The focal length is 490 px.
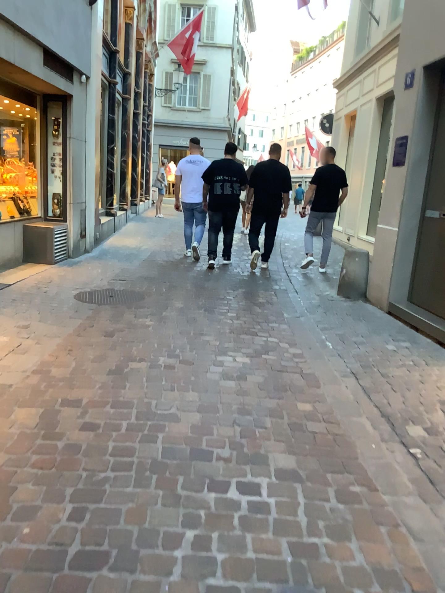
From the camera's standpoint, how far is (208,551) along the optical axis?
167 cm

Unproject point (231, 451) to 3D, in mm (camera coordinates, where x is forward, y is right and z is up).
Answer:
(2303, 47, -755)

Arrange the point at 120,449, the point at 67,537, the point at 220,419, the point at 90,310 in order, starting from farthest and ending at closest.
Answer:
the point at 90,310, the point at 220,419, the point at 120,449, the point at 67,537

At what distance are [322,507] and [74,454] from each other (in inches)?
42.8

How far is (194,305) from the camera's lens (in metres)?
4.75

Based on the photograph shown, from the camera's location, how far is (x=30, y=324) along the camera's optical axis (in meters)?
4.00

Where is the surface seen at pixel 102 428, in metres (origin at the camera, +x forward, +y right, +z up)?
(2.42, -0.59, -0.68)

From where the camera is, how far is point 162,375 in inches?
123

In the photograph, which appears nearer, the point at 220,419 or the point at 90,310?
the point at 220,419

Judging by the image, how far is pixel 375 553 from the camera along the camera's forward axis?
1.73 meters

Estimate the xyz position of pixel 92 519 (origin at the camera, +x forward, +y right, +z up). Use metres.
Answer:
(1.77, -0.46, -0.82)

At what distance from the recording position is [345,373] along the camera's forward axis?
3463mm

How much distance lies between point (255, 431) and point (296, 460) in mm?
312

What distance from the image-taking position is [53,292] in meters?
4.97

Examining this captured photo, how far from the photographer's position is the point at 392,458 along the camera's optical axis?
7.64 ft

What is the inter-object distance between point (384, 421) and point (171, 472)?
4.21 ft

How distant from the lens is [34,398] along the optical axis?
107 inches

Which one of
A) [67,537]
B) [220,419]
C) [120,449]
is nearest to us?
[67,537]

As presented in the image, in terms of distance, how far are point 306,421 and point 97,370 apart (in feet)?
4.41

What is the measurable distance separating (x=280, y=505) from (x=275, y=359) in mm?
1743

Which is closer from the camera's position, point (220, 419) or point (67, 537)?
point (67, 537)

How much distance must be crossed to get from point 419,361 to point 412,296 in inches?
40.8
